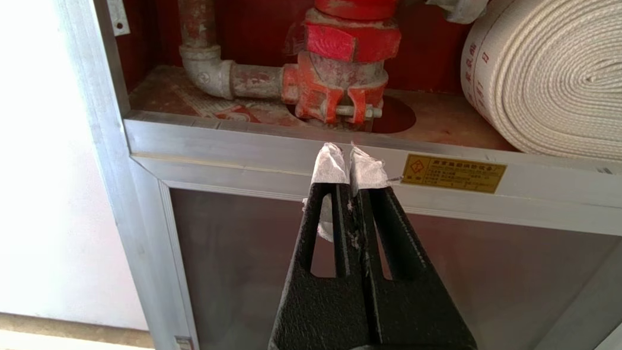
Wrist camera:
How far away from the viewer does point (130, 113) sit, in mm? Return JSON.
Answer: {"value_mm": 351}
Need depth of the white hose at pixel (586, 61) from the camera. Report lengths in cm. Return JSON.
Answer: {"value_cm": 31.8}
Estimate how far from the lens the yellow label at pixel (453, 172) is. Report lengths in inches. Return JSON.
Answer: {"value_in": 13.6}
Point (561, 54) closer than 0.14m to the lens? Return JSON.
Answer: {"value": false}
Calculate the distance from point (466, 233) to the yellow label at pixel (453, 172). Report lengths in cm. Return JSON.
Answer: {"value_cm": 8.5}
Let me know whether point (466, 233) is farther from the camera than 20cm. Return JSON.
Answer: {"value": true}
